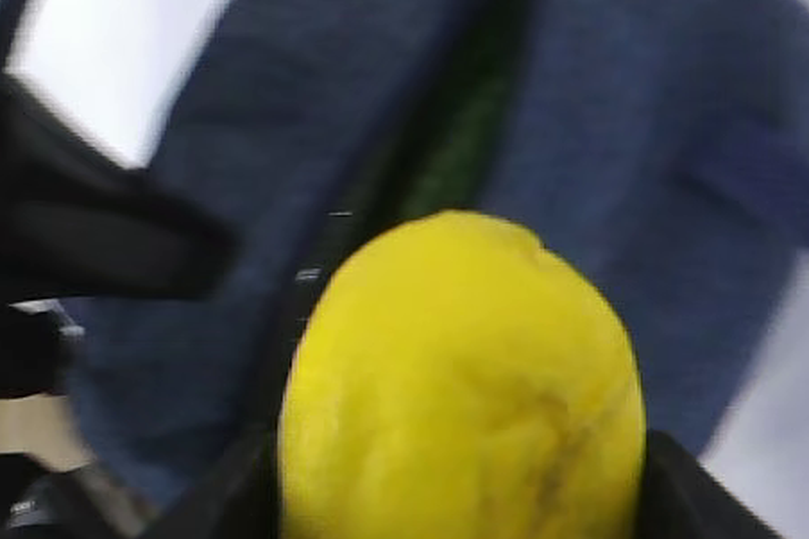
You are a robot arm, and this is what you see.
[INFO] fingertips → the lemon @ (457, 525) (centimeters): 2
